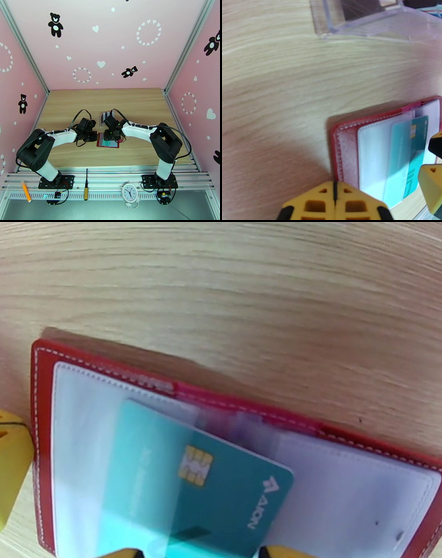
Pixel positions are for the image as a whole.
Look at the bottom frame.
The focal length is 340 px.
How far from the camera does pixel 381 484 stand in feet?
0.279

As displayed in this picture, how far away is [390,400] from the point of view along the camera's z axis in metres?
0.086

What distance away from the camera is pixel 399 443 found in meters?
0.088

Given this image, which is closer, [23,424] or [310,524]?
[310,524]

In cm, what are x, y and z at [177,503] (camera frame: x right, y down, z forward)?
(-1.3, 3.4, 9.7)

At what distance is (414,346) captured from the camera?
0.266 ft

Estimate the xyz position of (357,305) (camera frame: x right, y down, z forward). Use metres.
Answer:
(0.037, -0.023, 0.083)

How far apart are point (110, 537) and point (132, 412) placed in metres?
0.052

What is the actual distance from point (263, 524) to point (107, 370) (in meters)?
0.066

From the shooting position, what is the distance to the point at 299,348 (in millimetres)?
90

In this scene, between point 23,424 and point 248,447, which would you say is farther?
point 23,424

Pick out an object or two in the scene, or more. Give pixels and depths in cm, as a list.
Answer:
- teal credit card [211,488]: 9.3 cm
- card holder [361,488]: 8.6 cm

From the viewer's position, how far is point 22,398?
0.119 metres

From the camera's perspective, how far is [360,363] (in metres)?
0.086

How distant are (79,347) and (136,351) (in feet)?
0.074

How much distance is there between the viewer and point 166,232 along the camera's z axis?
0.090 meters

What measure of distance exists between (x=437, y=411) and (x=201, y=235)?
86mm
